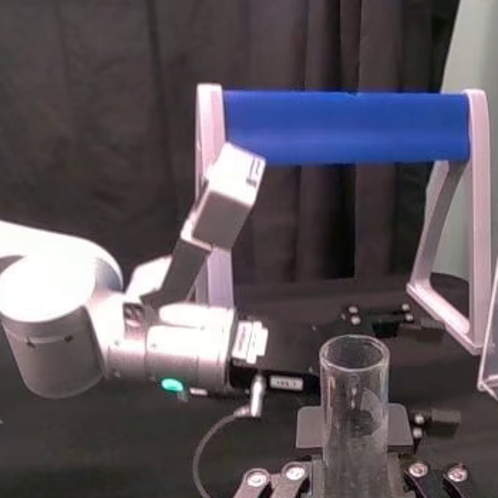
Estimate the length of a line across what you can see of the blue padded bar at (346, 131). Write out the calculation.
Actual size: about 6.7 cm
Endpoints: (346, 93), (346, 162)
Size in the image = 162 - 93 = 69 px
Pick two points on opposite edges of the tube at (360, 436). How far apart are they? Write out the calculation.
Actual size: about 1.6 cm
Endpoints: (325, 436), (386, 436)
Size in the image = 386 - 325 = 61 px
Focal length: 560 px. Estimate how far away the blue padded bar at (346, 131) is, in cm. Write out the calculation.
Distance = focal length * actual size / size in the image = 560 * 6.7 / 69 = 54.4 cm
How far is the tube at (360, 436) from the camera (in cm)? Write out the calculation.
Distance = focal length * actual size / size in the image = 560 * 1.6 / 61 = 14.7 cm
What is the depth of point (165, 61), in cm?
112.2
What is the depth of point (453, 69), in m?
1.363
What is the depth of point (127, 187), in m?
1.188
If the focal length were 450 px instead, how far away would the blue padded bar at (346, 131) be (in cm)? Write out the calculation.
Distance = focal length * actual size / size in the image = 450 * 6.7 / 69 = 43.7 cm
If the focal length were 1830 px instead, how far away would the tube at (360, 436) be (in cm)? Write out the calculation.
Distance = focal length * actual size / size in the image = 1830 * 1.6 / 61 = 48.0 cm
